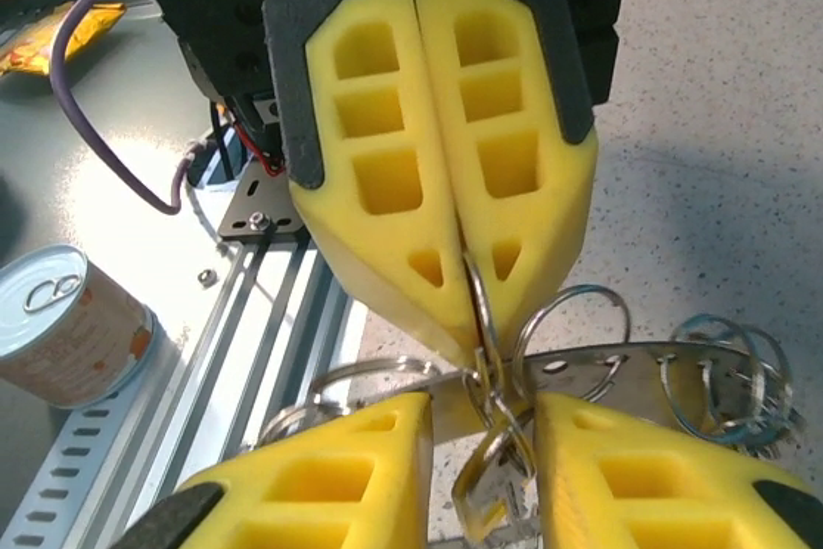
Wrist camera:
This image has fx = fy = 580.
Q: Hey, is the tin can within 230 millimeters of your fingertips right now?
A: No
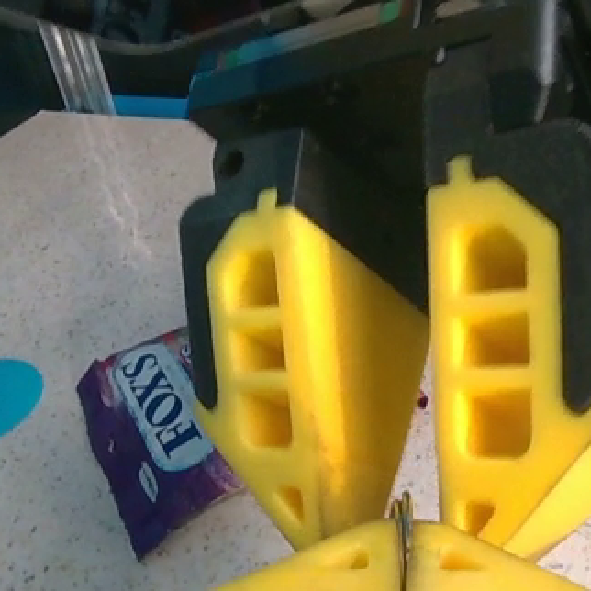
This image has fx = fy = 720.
Q: Hey, is the purple snack packet @ (156, 443) within 660 millimeters of your fingertips right now?
A: Yes
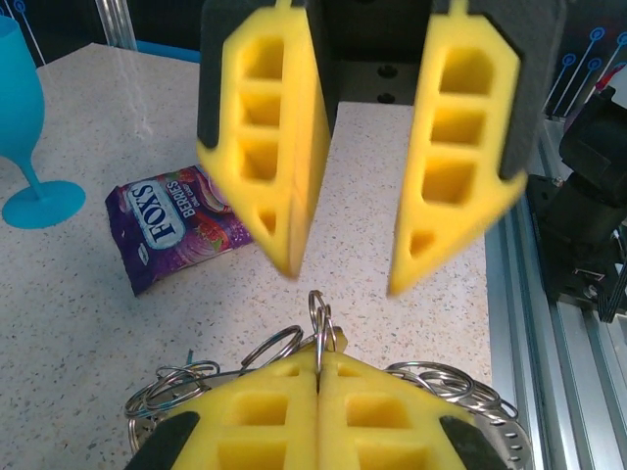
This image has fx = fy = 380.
Q: Hey, is the purple snack packet @ (181, 220) within 100 millimeters of your fingertips right now?
A: No
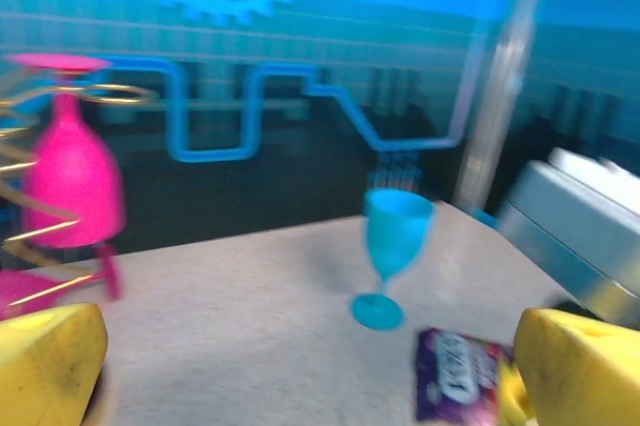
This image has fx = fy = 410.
Q: Hey, is the pink goblet @ (66, 168) within 760 millimeters of your fingertips right now?
A: Yes
